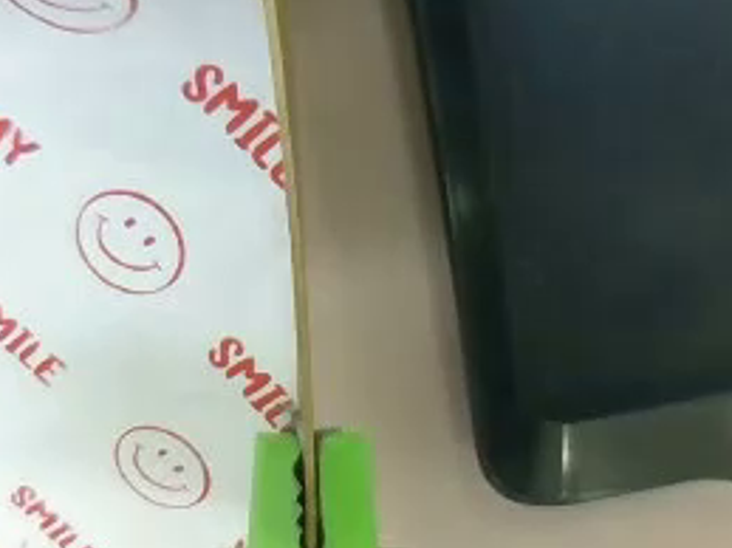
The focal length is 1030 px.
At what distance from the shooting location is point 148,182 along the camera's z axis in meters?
0.135

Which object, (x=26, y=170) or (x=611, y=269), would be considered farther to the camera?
(x=611, y=269)

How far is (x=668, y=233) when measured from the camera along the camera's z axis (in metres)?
0.344

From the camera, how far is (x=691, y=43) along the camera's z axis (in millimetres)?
315

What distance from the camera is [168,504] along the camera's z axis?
0.535ft

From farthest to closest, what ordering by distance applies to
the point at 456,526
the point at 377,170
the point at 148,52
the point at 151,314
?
1. the point at 456,526
2. the point at 377,170
3. the point at 151,314
4. the point at 148,52

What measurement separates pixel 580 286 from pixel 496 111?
0.071 meters

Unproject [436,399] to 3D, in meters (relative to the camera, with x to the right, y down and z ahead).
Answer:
(0.026, 0.046, 0.369)

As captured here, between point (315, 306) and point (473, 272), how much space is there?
5.8 cm

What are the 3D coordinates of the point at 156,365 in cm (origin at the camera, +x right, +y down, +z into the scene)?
(-3.1, 1.4, 15.0)

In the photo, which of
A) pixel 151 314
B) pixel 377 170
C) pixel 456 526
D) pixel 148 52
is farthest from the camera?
pixel 456 526

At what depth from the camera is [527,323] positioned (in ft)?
1.170

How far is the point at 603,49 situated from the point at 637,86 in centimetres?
1.7

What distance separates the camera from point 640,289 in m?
0.354

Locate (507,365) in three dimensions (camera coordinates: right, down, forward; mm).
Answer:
(50, 32, 359)

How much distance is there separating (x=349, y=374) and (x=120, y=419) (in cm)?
21.1

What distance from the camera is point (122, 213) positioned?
0.450 ft

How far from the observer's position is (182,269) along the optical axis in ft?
0.463

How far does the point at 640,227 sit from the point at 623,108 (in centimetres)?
4.3

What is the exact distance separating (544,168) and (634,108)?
3.6cm

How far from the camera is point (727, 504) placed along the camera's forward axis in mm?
400

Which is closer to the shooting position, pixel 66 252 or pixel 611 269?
pixel 66 252
